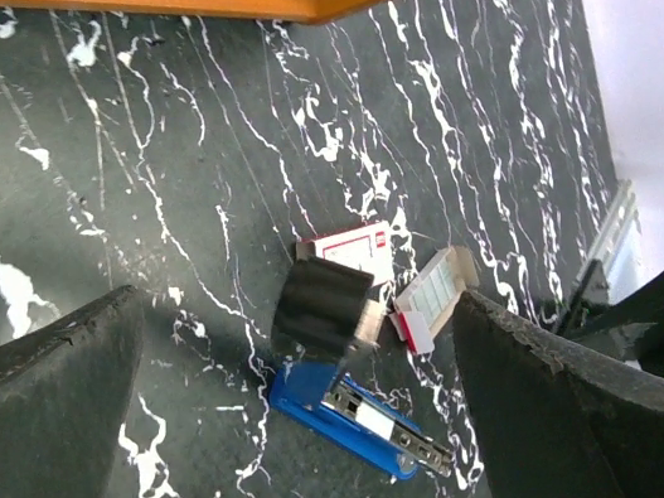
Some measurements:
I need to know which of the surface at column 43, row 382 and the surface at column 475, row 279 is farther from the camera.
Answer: The surface at column 475, row 279.
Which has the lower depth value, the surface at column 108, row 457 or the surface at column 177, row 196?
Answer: The surface at column 108, row 457.
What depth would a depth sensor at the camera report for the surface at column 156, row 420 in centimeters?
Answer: Approx. 23.9 centimetres.
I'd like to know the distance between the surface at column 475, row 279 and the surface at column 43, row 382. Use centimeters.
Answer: Approx. 36.1 centimetres.
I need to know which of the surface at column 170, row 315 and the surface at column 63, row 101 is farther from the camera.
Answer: The surface at column 170, row 315.
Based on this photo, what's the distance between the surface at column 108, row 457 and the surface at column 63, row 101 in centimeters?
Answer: Approx. 14.5 centimetres.
